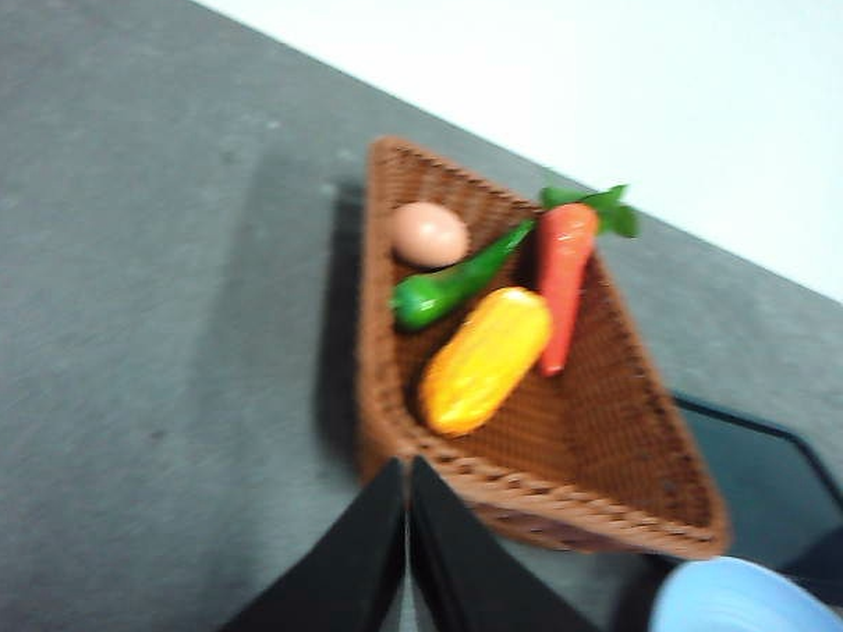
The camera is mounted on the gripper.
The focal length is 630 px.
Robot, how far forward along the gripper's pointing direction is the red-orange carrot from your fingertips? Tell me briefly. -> Still 0.328 m.
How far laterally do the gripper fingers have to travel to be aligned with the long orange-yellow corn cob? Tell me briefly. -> About 0.038 m to the right, I think.
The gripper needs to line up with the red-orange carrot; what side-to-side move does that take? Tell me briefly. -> It comes to 0.109 m to the right.
